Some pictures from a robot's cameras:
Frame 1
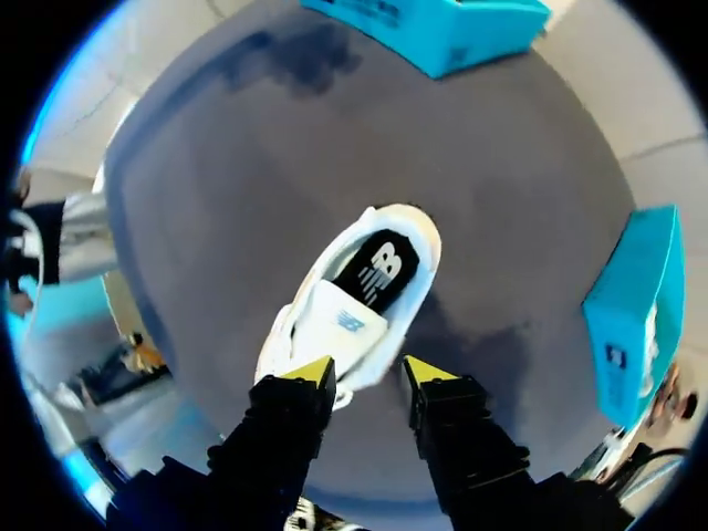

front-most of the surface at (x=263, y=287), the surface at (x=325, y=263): the surface at (x=325, y=263)
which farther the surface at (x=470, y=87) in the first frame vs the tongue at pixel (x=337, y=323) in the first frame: the surface at (x=470, y=87) in the first frame
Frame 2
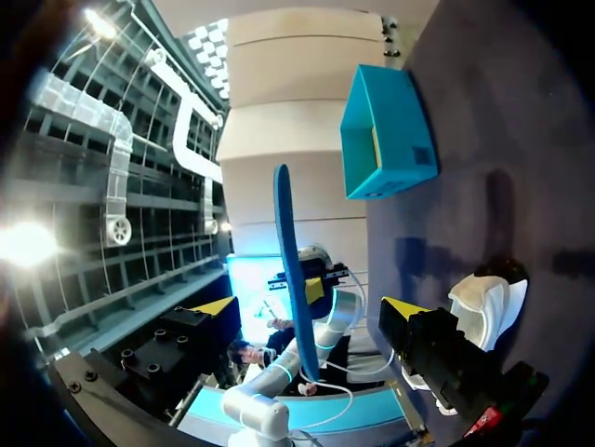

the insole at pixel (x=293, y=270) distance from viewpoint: 18.8 centimeters
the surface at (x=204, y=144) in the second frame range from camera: 536.6 centimeters
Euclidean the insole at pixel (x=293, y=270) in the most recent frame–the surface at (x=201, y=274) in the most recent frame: 701.3 centimeters
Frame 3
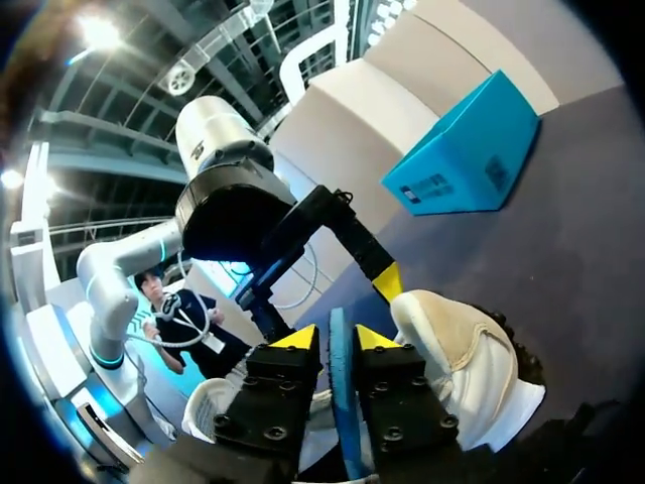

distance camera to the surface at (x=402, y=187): 49.0 centimeters
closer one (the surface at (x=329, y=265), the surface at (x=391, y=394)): the surface at (x=391, y=394)
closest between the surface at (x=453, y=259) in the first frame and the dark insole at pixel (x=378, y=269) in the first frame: the dark insole at pixel (x=378, y=269) in the first frame
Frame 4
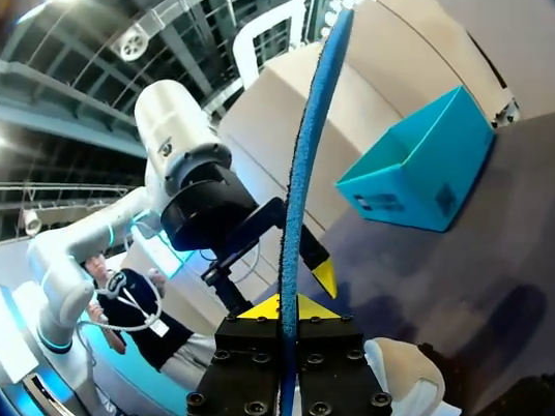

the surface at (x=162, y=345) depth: 87.5 centimeters
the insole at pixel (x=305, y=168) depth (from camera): 7.8 centimeters
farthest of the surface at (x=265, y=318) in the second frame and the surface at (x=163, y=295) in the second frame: the surface at (x=163, y=295) in the second frame
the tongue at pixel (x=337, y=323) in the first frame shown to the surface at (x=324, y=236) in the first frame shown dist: 12.4 centimeters
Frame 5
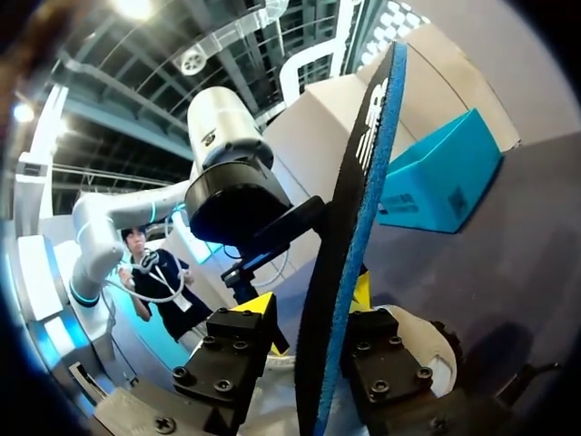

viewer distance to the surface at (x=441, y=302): 17.6 centimeters
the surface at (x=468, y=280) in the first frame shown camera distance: 26.0 centimeters
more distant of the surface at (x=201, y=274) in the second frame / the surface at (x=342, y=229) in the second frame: the surface at (x=201, y=274) in the second frame
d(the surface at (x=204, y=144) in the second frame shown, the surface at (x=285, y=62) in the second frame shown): 524.8 centimeters
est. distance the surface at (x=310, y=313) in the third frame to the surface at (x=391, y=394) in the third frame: 76.8 centimeters
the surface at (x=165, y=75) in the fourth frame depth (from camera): 409.2 centimeters
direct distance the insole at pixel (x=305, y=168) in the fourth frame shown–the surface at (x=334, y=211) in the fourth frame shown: 183.2 centimeters
